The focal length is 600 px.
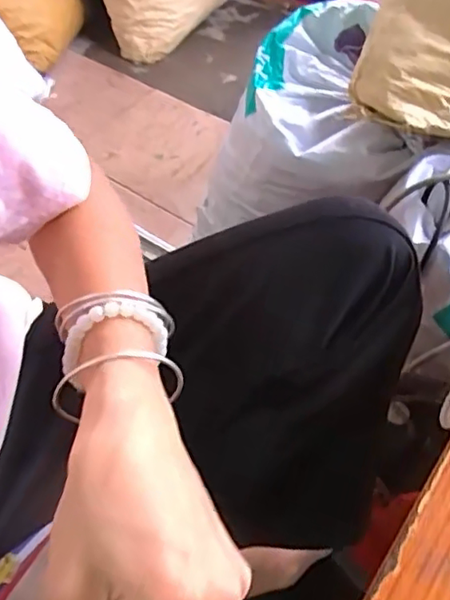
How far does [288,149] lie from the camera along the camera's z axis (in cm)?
70.9

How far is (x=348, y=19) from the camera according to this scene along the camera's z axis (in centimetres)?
76.9

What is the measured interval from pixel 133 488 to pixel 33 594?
749 mm

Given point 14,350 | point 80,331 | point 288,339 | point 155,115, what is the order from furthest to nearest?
1. point 155,115
2. point 14,350
3. point 288,339
4. point 80,331

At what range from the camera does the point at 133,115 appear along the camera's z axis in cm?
140.0

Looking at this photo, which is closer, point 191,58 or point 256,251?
point 256,251

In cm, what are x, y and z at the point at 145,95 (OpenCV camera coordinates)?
(-20.0, -51.3, 145.3)

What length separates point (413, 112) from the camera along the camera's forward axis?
0.606 m

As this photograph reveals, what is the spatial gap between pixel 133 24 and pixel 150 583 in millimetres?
1528

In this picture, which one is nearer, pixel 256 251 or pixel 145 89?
pixel 256 251

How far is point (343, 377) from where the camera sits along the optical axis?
381mm

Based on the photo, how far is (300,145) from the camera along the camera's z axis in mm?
701

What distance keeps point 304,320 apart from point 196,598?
18.9 cm

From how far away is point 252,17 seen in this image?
1629 millimetres

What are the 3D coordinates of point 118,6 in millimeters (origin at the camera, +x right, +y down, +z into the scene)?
(-275, -757, 1471)

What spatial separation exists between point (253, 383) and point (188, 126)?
106.6 cm

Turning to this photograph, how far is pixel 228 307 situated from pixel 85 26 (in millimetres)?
1419

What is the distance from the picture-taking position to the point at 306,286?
371mm

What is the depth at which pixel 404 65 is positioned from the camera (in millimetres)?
616

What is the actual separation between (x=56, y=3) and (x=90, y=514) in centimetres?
154.8

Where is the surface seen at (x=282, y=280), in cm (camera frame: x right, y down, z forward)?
(3.6, -1.3, 37.6)

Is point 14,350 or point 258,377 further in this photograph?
point 14,350

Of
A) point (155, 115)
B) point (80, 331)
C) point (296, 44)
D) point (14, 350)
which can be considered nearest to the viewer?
point (80, 331)
